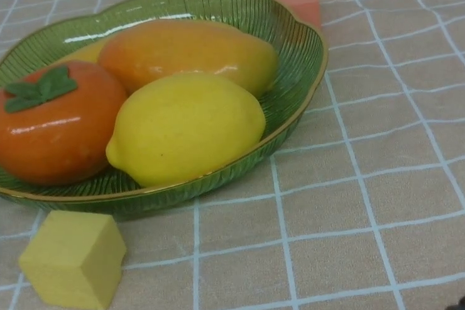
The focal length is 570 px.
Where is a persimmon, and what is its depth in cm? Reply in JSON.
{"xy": [49, 124], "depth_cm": 30.9}
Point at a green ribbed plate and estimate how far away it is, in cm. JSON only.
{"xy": [300, 54], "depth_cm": 37.8}
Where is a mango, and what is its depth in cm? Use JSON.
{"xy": [193, 51], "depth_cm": 34.2}
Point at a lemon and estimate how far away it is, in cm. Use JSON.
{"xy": [186, 128], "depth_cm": 28.4}
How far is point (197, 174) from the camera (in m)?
0.289
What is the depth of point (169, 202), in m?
0.304
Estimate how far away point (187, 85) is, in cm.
29.2
